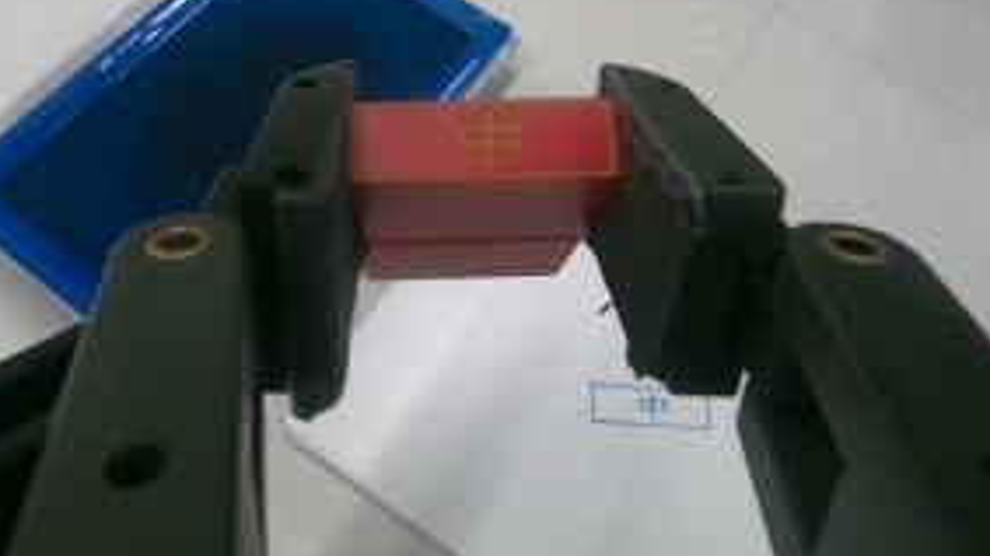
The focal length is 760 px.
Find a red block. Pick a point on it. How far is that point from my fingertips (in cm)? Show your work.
Where the fingertips would meet: at (457, 166), depth ≈ 10.8 cm
Red block: at (481, 173), depth ≈ 7.9 cm
Forward = object depth - fingertip depth = 7.9 - 10.8 = -2.9 cm
Right of the fingertips ≈ 0.1 cm
Down from the fingertips ≈ 0.2 cm
Distance = sqrt(forward^2 + right^2 + down^2) = sqrt((-2.9)^2 + 0.1^2 + 0.2^2) = 2.9 cm
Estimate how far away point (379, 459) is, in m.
0.174
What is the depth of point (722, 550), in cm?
17.2
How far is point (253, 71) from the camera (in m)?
0.206
